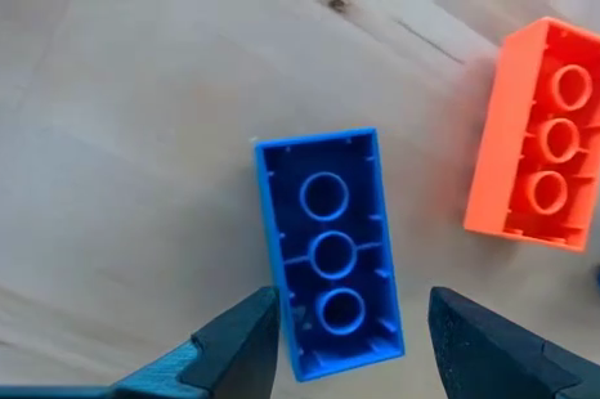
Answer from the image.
The side offset from the fingertips to the orange block at <562, 64> works out to 63mm right.
The lateral correction needed for the blue block at <318, 169> is to the left.
Seen from the camera, the blue block at <318, 169> lies at a depth of 116mm.
The orange block at <562, 64> sits 128mm from the camera.
The vertical component of the orange block at <562, 64>'s offset from the gripper axis, in the wrist image, is 61mm up.
